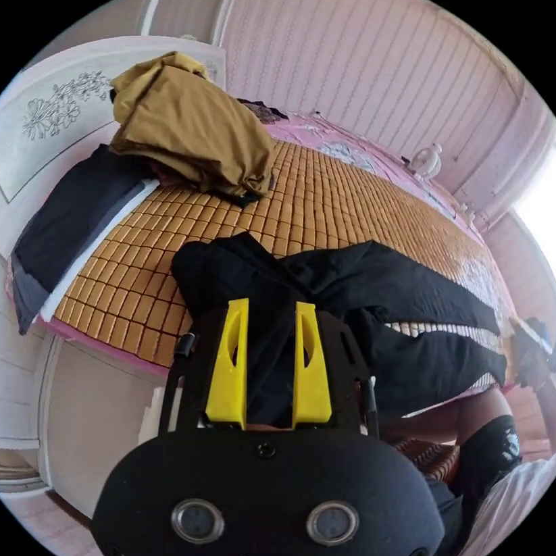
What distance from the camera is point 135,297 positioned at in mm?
216

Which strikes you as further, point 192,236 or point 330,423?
point 192,236

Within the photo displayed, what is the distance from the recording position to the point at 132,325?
0.642ft

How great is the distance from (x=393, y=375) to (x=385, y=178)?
34.70 inches

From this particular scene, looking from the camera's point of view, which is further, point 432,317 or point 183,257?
point 432,317

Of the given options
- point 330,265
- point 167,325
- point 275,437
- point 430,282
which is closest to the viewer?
point 275,437

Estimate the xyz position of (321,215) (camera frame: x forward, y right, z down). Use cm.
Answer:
(40.1, 9.4, -13.7)

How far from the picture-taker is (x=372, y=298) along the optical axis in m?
0.293

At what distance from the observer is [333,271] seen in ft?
0.916

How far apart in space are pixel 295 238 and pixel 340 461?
0.326 m

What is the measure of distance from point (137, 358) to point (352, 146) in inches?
52.52

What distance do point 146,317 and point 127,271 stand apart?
3.58 inches

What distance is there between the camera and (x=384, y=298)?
0.990 ft

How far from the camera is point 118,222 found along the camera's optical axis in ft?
0.890

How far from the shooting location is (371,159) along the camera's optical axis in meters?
0.895

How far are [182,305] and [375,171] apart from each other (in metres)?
0.966

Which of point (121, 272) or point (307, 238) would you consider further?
point (307, 238)

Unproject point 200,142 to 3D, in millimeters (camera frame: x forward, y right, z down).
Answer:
(262, -127, -234)

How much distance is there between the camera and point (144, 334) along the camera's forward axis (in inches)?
7.66

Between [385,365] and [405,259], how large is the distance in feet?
0.939

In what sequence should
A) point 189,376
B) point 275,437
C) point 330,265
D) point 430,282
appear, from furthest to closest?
1. point 430,282
2. point 330,265
3. point 189,376
4. point 275,437

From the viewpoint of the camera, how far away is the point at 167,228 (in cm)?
29.2

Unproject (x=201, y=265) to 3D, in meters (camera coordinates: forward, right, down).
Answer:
(0.229, -0.096, -0.018)
